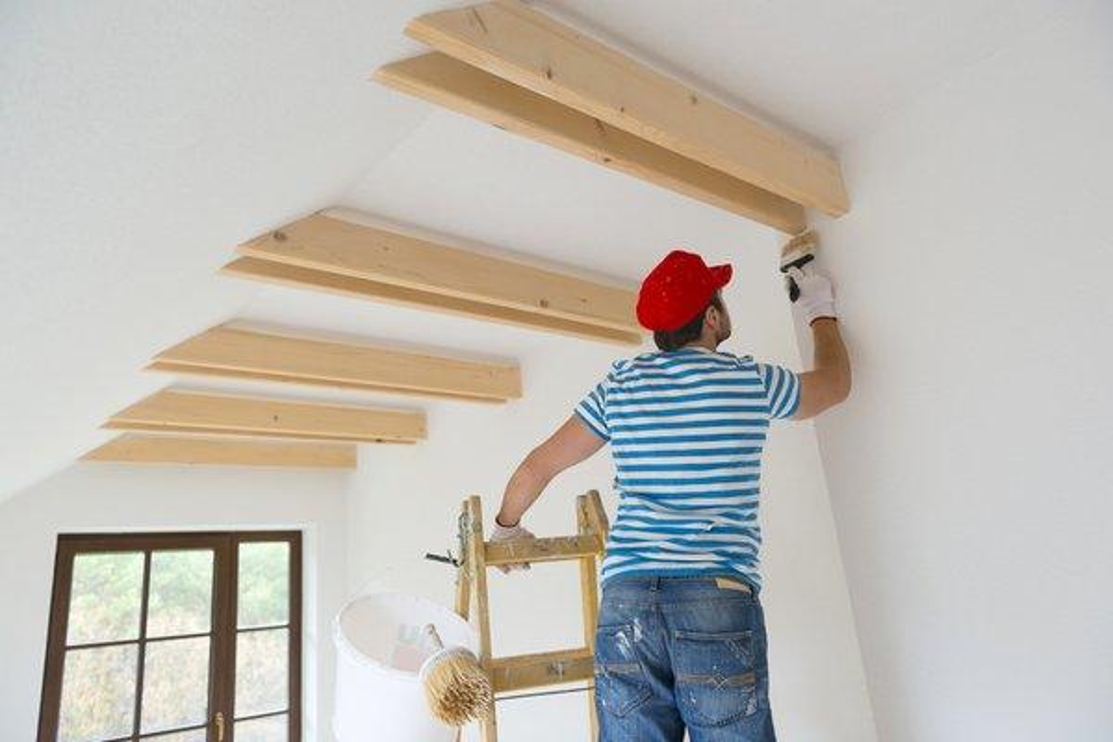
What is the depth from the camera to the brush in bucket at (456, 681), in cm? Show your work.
Edge pixels: (431, 623), (467, 724)
Real span parallel to the image plane ≈ 21.1 cm
Apparent span = √((467 - 431)² + (724 - 623)²) = 107 px
Focal length ≈ 710 px
Distance = focal length · real span / apparent span = 710 · 21.1 / 107 = 140.0 cm
